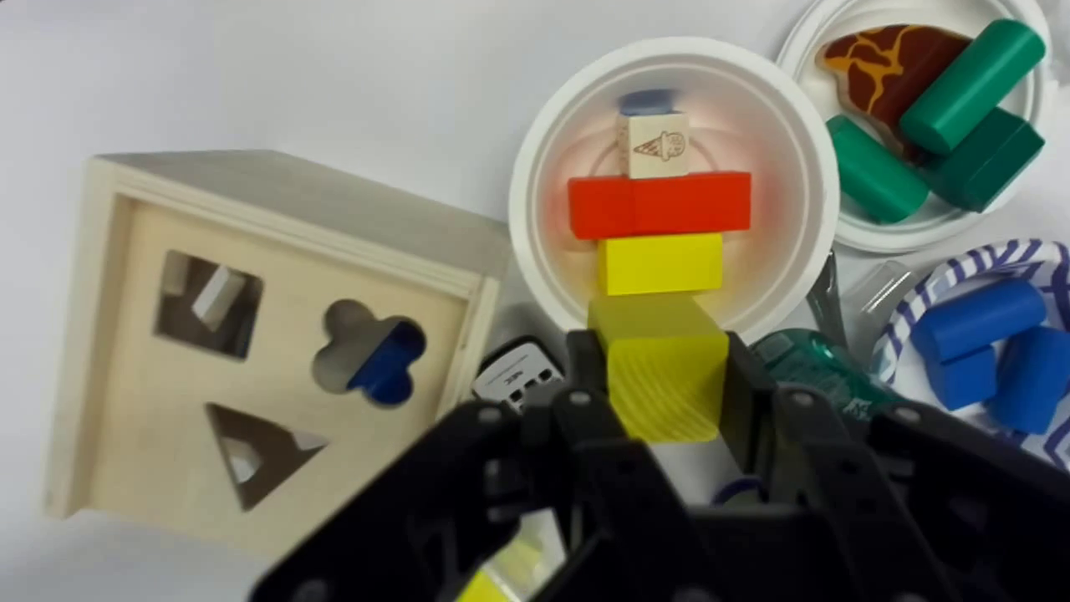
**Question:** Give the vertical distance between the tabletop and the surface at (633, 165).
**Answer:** 4.0cm

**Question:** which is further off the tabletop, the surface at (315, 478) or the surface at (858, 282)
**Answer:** the surface at (315, 478)

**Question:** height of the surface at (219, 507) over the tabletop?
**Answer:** 13.0cm

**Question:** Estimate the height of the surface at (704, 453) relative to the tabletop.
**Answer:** 0.0cm

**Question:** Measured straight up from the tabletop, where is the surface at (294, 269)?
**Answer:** 13.3cm

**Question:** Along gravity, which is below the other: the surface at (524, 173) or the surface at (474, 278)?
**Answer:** the surface at (524, 173)

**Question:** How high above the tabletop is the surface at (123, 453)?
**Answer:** 13.1cm

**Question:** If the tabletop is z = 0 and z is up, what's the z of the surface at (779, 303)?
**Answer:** 6.1cm

